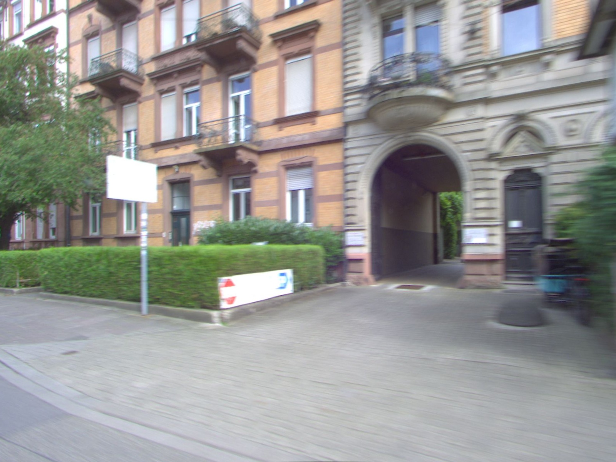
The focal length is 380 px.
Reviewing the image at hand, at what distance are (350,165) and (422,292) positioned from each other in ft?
14.2

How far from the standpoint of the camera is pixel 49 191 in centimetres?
1260

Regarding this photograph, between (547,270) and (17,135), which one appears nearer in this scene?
(547,270)

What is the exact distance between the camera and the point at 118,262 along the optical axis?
27.5ft

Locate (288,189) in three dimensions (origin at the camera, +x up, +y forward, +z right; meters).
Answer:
(1.38, 13.22, -0.65)

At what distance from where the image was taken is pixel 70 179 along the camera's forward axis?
41.8 feet

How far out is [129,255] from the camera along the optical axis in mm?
8187

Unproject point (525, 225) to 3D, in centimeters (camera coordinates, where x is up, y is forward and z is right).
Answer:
(13, 963, 569)

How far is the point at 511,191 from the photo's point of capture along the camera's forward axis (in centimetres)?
987

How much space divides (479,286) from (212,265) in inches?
269

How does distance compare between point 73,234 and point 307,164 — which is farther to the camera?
point 73,234

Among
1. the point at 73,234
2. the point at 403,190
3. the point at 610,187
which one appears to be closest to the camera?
the point at 610,187

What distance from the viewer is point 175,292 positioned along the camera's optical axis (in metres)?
7.41

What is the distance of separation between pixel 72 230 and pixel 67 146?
6219mm

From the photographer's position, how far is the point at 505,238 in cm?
991

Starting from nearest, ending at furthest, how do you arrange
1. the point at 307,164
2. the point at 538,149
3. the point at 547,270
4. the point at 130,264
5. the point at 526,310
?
the point at 526,310
the point at 547,270
the point at 130,264
the point at 538,149
the point at 307,164

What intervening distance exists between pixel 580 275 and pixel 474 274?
343 centimetres

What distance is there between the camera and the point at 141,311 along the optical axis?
7.99m

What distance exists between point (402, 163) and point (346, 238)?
428 centimetres

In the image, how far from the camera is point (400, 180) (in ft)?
54.1

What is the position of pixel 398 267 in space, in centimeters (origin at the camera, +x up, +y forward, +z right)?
(-149, 1581, 384)

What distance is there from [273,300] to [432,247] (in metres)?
16.0

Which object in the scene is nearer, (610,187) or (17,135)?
(610,187)
